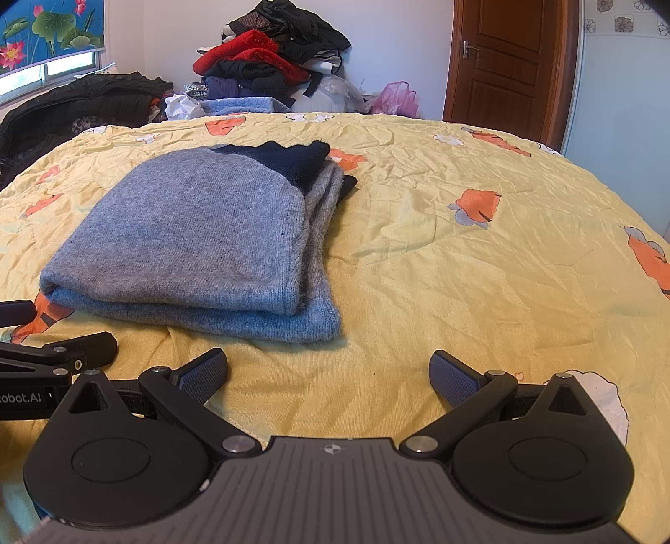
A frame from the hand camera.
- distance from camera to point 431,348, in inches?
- 6.1 in.
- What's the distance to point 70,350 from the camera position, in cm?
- 9.7 cm.
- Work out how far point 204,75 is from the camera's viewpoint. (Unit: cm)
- 147.3 cm.
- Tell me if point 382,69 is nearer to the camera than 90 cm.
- Nope.
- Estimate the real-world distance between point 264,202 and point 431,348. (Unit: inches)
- 5.6 in.
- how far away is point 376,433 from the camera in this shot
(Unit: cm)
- 11.9 cm.
